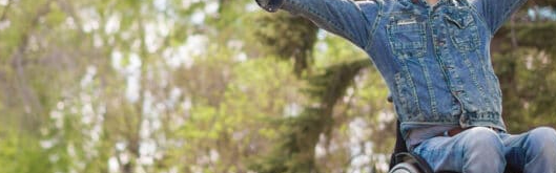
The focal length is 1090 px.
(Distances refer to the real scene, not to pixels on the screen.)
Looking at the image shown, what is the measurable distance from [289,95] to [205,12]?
716 cm

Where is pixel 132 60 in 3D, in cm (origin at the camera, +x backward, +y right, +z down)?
(-2279, -304, -55)

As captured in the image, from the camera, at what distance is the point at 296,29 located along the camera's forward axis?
11.1 m

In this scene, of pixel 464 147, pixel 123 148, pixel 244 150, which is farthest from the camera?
pixel 123 148

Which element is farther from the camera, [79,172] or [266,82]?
[79,172]

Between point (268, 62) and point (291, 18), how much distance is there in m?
5.71

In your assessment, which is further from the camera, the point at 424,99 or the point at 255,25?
the point at 255,25

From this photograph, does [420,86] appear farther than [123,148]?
No

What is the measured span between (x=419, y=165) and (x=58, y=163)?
66.8 feet

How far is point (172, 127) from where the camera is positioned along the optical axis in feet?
62.0

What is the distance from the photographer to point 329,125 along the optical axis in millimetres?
11578

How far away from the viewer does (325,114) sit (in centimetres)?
1139

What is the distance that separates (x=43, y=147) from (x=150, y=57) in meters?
3.55

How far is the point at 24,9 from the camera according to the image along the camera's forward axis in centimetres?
2148

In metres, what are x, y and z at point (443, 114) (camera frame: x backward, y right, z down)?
(-3.70, 0.56, 0.10)

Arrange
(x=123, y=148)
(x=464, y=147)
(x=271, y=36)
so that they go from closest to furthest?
1. (x=464, y=147)
2. (x=271, y=36)
3. (x=123, y=148)

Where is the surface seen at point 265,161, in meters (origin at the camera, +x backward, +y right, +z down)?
(-11.25, -0.13, 0.78)

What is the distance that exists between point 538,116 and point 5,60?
14.0 meters

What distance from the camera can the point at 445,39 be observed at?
3.82 metres

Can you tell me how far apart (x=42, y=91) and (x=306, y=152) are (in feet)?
42.2

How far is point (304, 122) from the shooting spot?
37.0 ft

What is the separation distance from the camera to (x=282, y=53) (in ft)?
37.4

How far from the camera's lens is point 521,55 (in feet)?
32.3
